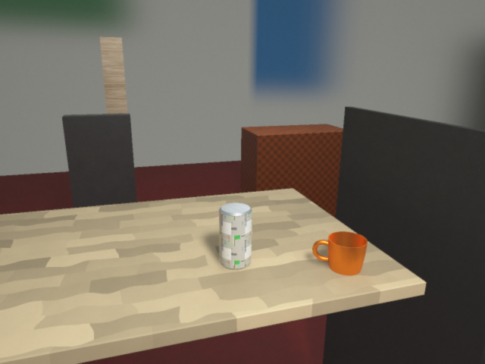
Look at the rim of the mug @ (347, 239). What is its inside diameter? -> 7cm.
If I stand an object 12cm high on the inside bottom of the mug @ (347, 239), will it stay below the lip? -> No.
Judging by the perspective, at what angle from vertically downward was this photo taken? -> 73 deg.
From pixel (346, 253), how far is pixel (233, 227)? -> 22cm.
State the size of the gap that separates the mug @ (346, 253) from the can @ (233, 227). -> 12cm.
